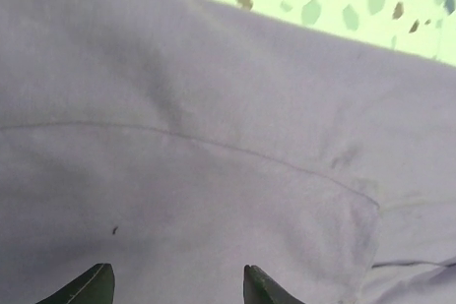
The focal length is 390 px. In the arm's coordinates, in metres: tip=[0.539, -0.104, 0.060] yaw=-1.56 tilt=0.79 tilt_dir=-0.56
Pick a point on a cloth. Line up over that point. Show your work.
Cloth: pixel (79, 118)
Going straight down, the gripper lands at: (139, 244)
Gap right in the picture ≈ -0.026 m
Gap up in the picture ≈ 0.057 m
Picture right, in the arm's axes = (cos(yaw), sin(yaw)) = (cos(-1.56), sin(-1.56)) = (0.011, -1.000)
Picture up, in the arm's axes = (-sin(yaw), cos(yaw)) = (1.000, 0.011)
Move = gap right · picture right + gap up · picture up = -0.026 · (0.011, -1.000) + 0.057 · (1.000, 0.011) = (0.057, 0.027) m
Target = tip + move = (0.539, -0.104) + (0.057, 0.027) = (0.596, -0.077) m
Length of the move = √(0.057² + 0.027²) = 0.063 m
Already lined up (within 0.02 m)? 0.063 ≥ 0.02, so no
